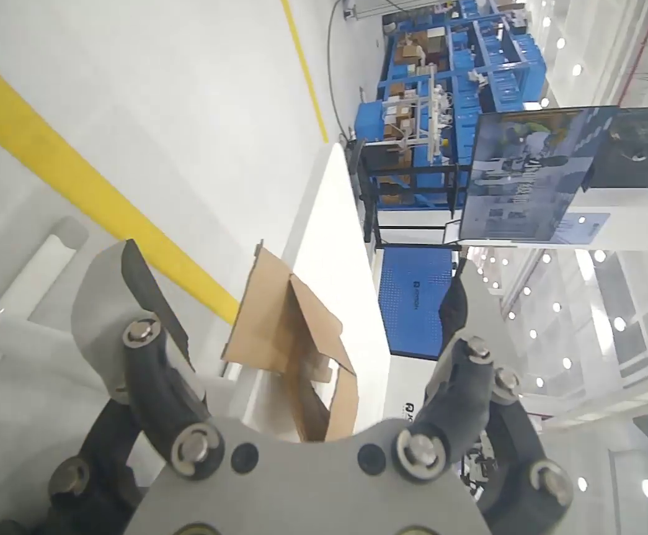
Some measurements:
lens-to-carton seen at (295, 350) distance (metres): 0.25
point-to-point distance the carton seen at (295, 350)–the point at (461, 247) (metres): 4.31
more remote of the point at (248, 382) and the point at (579, 450): point at (579, 450)
the point at (134, 282) camera range (metres): 0.09
depth at the point at (461, 247) (metres): 4.11
